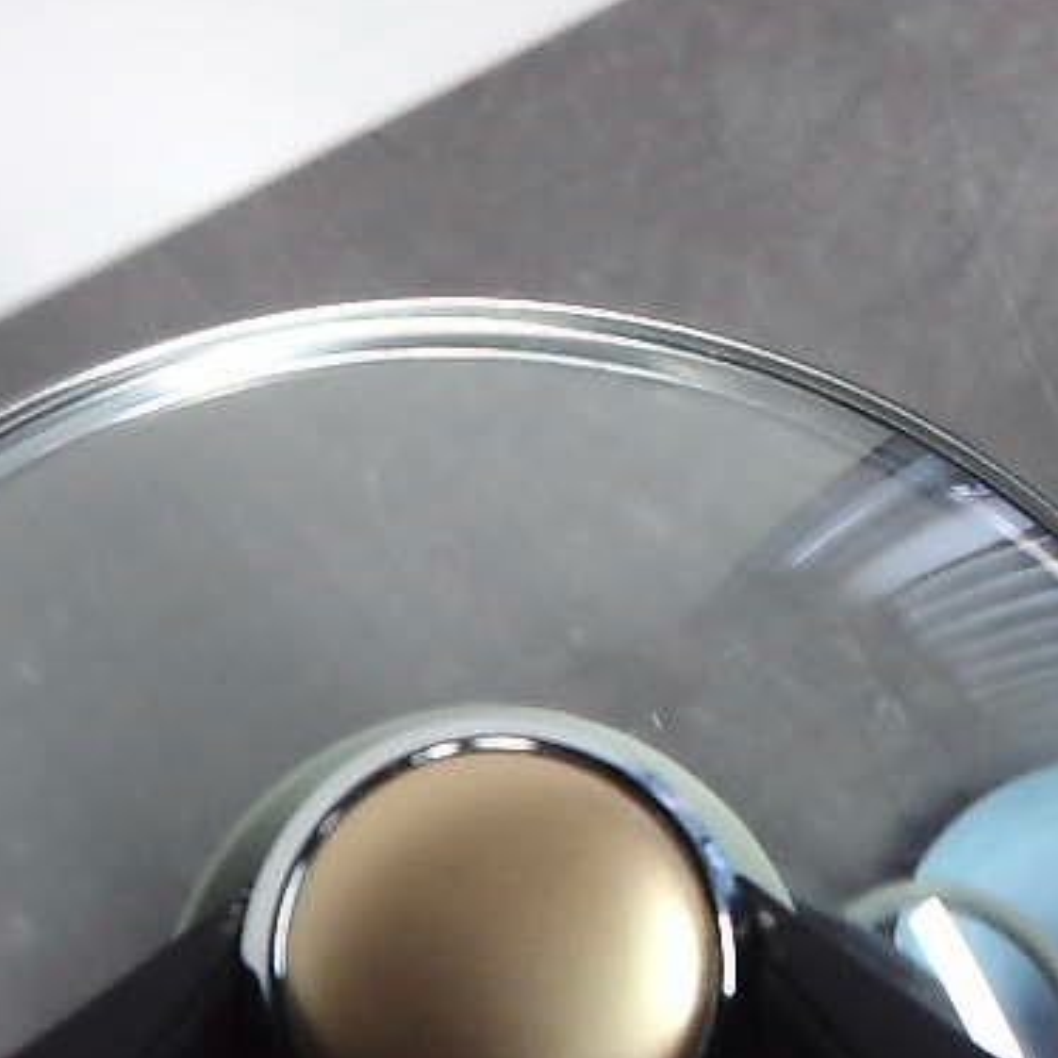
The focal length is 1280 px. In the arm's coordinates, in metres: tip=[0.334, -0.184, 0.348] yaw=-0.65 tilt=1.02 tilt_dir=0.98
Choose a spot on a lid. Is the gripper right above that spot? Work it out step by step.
Lid: at (422, 835)
Where the gripper would land: (495, 923)
Error right in the image: about -0.003 m
Error up in the image: about -0.006 m, after correcting for the viewing angle (in raw pixels, the point is above the landing spot)
Image right, in the arm's axes = (cos(yaw), sin(yaw)) = (cos(-0.65), sin(-0.65)) = (0.796, -0.605)
Image up, in the arm's axes = (-sin(yaw), cos(yaw)) = (0.605, 0.796)
Move = error right * image right + error up * image up = -0.003 * (0.796, -0.605) + (-0.006) * (0.605, 0.796) = (-0.006, -0.003) m
Goal = tip + move = (0.334, -0.184) + (-0.006, -0.003) = (0.328, -0.187) m
Length of the move = sqrt((-0.006)^2 + (-0.003)^2) = 0.007 m
Lined up (within 0.02 m)? 0.007 < 0.02, so yes
